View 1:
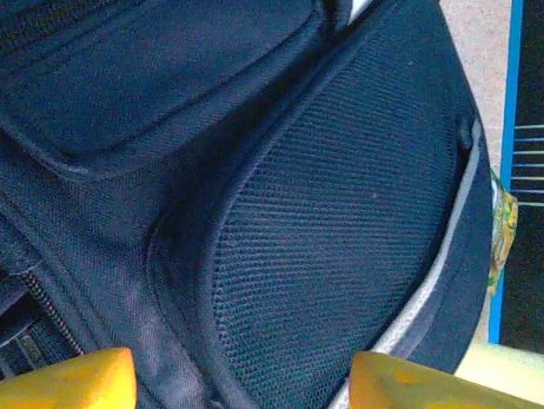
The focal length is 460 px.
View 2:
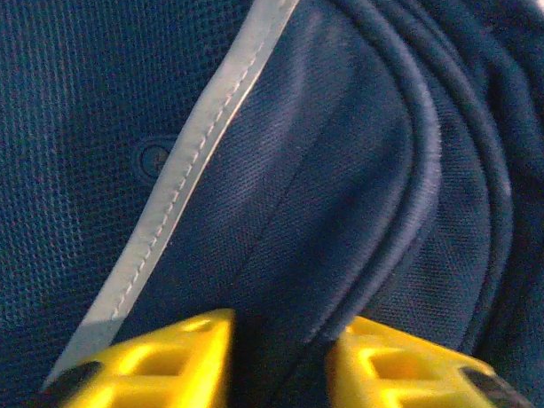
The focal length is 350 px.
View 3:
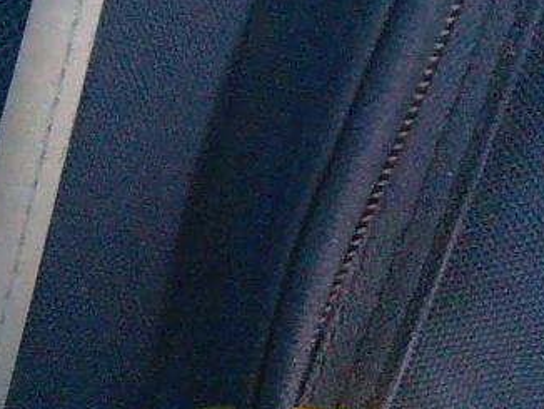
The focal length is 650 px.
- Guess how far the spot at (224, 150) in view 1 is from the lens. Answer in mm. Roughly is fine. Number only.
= 150
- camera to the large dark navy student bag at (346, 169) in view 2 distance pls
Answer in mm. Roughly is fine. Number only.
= 85
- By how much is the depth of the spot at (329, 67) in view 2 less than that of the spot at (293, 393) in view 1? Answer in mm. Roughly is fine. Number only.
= 71
